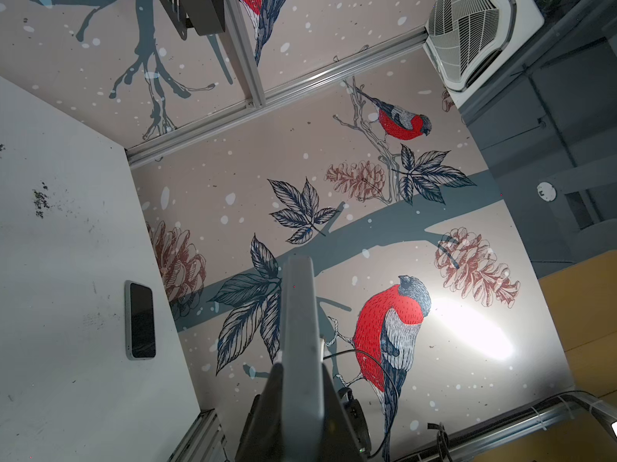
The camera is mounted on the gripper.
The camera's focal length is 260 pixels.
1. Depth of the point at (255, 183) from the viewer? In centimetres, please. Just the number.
76
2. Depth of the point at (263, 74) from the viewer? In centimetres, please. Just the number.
69
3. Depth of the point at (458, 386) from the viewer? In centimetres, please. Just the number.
72
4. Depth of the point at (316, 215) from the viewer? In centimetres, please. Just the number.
74
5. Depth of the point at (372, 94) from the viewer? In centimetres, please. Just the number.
78
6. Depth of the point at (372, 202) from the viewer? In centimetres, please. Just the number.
74
